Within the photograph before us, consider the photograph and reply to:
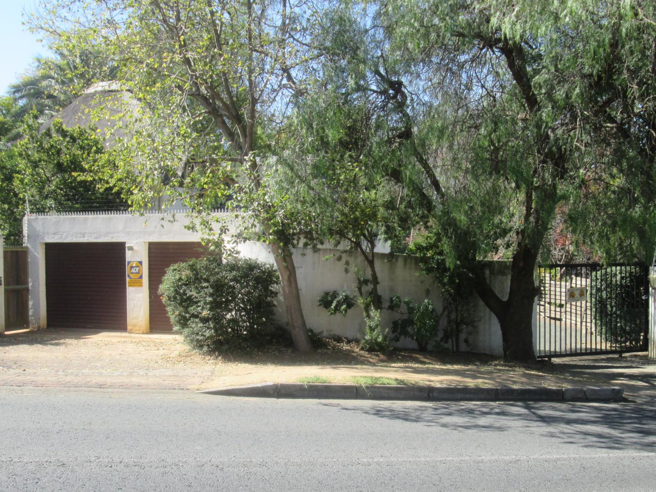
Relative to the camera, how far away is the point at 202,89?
38.6ft

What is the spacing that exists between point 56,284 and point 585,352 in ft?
40.4

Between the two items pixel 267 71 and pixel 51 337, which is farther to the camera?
pixel 51 337

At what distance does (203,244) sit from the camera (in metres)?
11.2

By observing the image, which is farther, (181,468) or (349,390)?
(349,390)

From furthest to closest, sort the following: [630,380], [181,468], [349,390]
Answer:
[630,380], [349,390], [181,468]

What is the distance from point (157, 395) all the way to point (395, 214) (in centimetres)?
520

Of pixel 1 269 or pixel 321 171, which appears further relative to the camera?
pixel 1 269

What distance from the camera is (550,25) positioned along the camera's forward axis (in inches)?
357

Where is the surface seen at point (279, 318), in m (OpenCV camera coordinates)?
(-0.97, 1.46, 12.57)

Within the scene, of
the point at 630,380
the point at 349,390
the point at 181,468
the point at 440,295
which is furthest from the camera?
the point at 440,295

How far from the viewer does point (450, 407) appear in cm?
856

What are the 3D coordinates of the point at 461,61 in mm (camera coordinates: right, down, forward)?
(2247, -3096, 10403)

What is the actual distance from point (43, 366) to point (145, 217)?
453cm

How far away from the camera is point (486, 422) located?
25.3 feet

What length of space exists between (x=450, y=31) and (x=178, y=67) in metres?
5.08

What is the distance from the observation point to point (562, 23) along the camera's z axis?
912cm

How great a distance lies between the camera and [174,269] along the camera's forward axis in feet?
39.1

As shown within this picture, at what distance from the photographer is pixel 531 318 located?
1173cm

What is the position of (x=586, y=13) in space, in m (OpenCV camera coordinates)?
(3.78, -3.40, 9.00)

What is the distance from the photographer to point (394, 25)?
10.5 meters

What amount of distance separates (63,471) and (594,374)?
9.29 m

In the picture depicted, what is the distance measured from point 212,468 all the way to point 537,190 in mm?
6462
